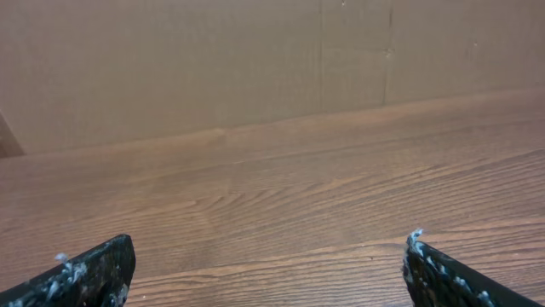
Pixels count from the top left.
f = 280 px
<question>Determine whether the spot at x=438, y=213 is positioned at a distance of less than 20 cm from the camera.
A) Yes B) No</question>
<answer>B</answer>
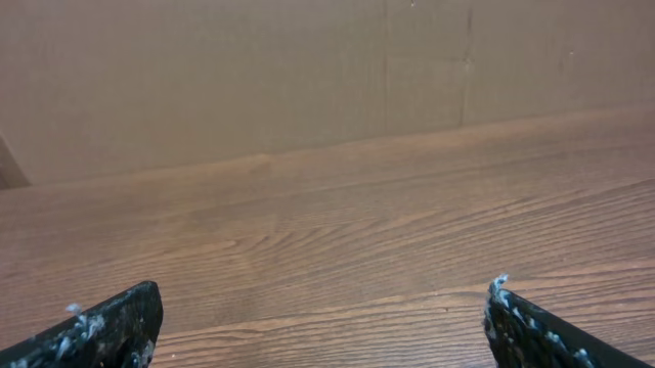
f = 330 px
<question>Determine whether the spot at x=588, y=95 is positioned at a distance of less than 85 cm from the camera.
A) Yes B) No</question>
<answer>A</answer>
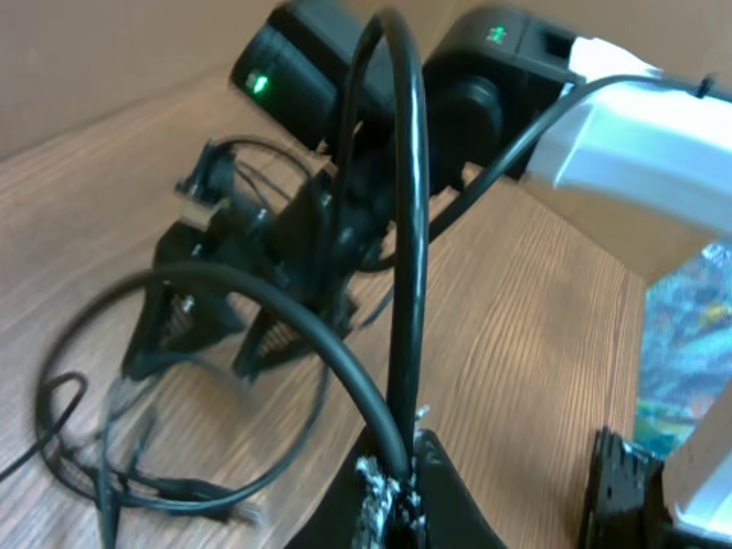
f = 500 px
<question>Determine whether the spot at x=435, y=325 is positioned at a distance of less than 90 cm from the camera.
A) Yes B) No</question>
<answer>A</answer>
